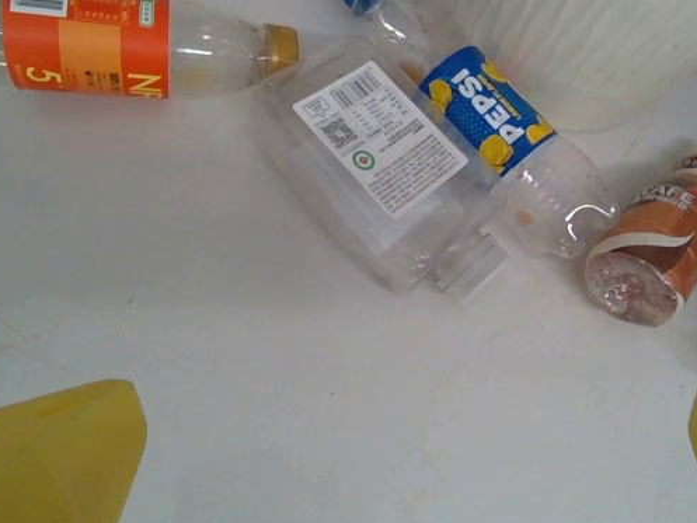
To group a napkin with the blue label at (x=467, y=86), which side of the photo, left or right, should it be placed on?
right
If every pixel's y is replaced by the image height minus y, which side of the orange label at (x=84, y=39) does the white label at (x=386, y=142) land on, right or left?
right
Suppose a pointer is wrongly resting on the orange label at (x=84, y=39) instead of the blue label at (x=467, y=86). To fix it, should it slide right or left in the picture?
right
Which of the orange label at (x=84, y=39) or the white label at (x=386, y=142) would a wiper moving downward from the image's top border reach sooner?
the orange label
